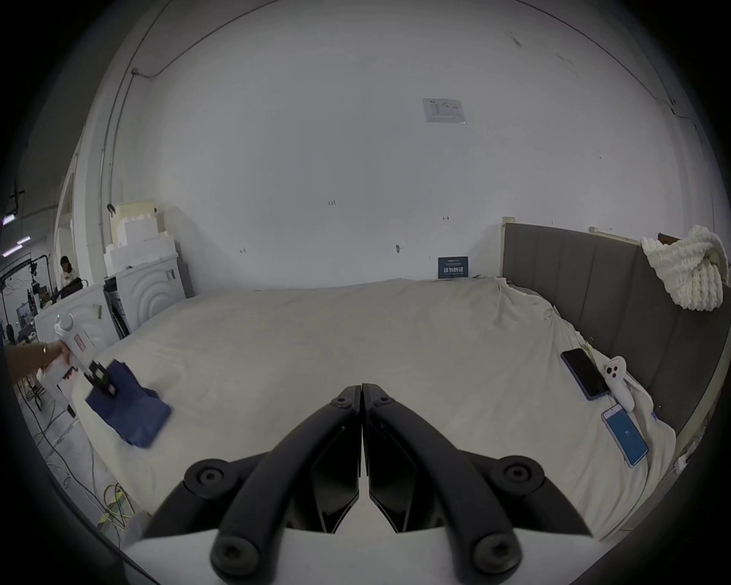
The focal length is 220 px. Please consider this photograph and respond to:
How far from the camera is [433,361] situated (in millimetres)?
491

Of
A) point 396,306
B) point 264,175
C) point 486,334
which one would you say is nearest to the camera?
point 486,334

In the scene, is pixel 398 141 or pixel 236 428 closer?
pixel 236 428

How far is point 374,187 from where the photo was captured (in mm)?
1065

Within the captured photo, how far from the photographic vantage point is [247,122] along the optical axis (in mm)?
970

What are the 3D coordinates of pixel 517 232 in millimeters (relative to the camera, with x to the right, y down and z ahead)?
(704, -279, 818)

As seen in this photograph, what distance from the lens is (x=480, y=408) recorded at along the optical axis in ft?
1.098

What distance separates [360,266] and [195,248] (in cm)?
128.9

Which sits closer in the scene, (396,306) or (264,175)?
(396,306)

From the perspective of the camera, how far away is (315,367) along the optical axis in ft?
1.675

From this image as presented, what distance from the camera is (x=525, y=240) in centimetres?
76.2

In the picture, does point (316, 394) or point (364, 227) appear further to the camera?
point (364, 227)

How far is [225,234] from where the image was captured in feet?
4.050

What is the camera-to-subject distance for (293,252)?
1226 mm

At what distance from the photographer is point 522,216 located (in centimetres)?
99.9

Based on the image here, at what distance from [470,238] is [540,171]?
26.37 inches

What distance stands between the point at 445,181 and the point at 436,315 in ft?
2.490

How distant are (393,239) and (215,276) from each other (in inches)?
50.56

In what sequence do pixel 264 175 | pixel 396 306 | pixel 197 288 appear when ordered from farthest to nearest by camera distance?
pixel 197 288, pixel 264 175, pixel 396 306

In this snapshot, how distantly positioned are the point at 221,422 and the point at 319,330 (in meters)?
0.418

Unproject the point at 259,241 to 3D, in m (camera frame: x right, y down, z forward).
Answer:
(-0.666, -0.323, 1.227)

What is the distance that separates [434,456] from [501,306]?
789mm

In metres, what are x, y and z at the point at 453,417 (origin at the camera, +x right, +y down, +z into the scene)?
(0.158, 0.226, 0.331)
